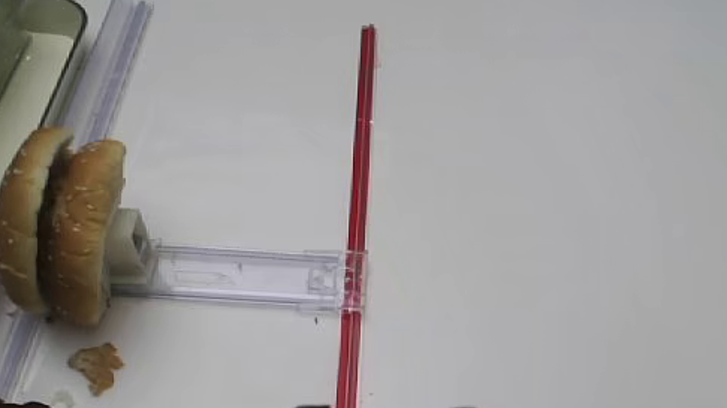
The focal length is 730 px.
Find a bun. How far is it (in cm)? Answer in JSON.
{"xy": [24, 181], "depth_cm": 31.3}
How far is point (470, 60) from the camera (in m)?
0.529
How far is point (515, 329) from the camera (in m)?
0.398
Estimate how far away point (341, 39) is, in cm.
53.0
